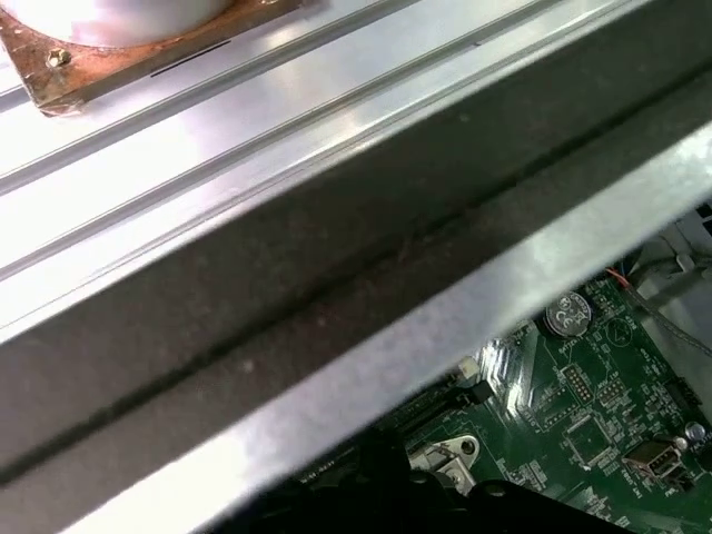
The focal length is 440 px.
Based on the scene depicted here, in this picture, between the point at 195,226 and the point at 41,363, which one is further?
the point at 195,226

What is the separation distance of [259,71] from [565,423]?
22.0 centimetres

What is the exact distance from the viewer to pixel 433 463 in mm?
170

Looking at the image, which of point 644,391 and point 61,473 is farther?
point 644,391

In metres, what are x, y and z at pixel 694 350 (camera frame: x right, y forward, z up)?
(0.160, 0.205, -0.037)

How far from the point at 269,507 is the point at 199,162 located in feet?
0.548

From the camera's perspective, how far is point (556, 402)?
18.3 centimetres

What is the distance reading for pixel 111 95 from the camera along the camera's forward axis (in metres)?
0.214

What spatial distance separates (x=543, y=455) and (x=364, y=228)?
0.594ft

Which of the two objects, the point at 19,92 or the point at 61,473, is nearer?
the point at 61,473

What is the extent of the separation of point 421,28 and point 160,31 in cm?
13.3

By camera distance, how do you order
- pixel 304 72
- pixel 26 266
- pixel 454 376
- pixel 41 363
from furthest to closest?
pixel 304 72 > pixel 26 266 > pixel 454 376 > pixel 41 363

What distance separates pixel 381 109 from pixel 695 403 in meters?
0.196

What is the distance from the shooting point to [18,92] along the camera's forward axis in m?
0.210

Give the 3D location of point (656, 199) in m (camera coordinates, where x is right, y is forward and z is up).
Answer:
(0.026, 0.038, 0.006)

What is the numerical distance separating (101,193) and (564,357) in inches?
8.76

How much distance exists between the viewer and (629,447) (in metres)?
0.182

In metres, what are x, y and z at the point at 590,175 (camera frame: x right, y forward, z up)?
(0.020, 0.038, 0.008)

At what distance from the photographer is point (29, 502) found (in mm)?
29

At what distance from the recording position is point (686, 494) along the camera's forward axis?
0.592ft

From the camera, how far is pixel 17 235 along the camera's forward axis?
0.651ft

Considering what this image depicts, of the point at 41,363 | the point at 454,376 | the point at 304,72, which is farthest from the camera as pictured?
the point at 304,72

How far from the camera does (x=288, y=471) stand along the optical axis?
0.031 meters
